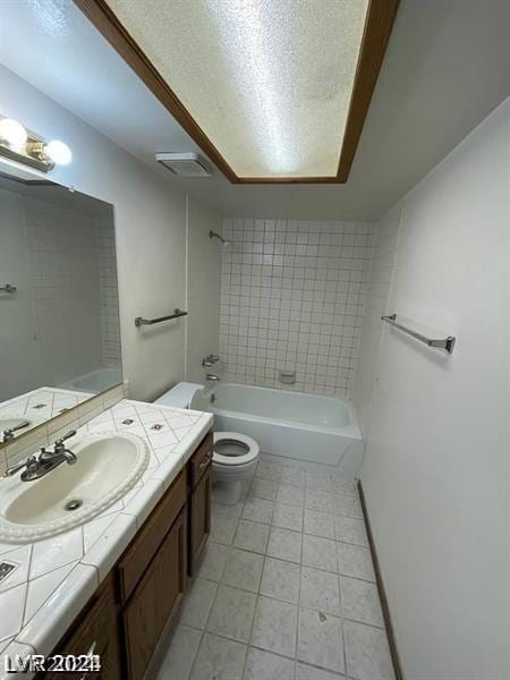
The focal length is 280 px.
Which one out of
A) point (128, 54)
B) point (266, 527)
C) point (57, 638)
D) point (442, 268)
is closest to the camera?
point (57, 638)

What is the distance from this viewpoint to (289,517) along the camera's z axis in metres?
1.89

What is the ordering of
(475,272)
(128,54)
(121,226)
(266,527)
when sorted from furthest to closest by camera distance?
(266,527)
(121,226)
(475,272)
(128,54)

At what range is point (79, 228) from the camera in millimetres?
1224

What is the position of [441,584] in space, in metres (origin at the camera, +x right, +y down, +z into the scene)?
(0.62, 0.81, 0.92)

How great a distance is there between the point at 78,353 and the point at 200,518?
1006 mm

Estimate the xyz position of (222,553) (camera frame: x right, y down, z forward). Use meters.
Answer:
(-0.19, 1.24, 1.60)

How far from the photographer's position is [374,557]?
5.21 feet

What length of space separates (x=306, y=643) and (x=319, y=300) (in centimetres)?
245

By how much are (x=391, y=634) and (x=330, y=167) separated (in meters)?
2.30

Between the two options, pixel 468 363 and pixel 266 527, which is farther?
pixel 266 527

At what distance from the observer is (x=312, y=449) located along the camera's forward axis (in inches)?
92.0

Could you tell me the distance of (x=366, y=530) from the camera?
179 cm

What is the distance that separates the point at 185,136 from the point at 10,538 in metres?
1.50

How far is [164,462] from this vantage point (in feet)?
3.39

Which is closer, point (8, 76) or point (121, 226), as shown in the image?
point (8, 76)

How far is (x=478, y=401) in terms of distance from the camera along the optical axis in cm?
83

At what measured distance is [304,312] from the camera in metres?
2.93

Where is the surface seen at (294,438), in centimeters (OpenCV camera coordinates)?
(33, 84, 236)

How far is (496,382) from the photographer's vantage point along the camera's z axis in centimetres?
77

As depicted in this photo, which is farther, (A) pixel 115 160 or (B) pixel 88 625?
(A) pixel 115 160

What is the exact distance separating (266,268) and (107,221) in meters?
1.79

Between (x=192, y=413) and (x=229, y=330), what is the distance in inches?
71.0
